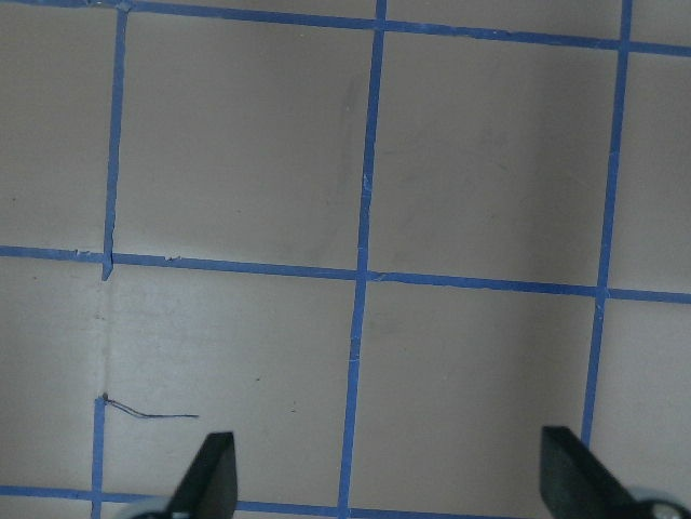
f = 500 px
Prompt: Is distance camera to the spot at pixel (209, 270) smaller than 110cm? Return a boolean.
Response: True

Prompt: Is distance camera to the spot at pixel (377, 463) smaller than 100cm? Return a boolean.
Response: True

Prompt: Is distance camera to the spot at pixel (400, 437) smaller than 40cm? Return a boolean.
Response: False

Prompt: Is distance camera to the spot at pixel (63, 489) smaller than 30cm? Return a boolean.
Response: False

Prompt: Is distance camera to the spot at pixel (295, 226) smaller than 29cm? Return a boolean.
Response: False

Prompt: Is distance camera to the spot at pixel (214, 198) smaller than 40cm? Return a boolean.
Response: False

